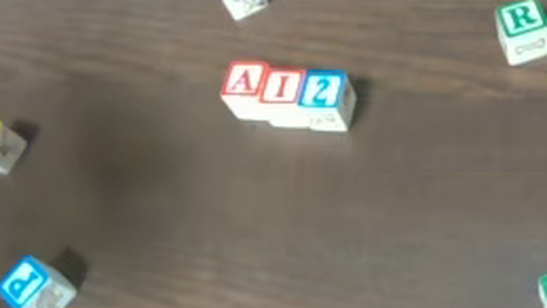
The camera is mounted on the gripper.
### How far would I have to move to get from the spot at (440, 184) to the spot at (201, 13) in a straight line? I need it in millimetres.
~266 millimetres

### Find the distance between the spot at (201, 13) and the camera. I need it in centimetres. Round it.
~60 centimetres

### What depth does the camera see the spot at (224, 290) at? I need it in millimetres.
~464 millimetres

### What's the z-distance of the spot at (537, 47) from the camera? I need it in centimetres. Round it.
~45 centimetres

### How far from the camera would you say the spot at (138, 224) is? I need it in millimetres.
~516 millimetres

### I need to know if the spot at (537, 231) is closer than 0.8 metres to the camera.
yes

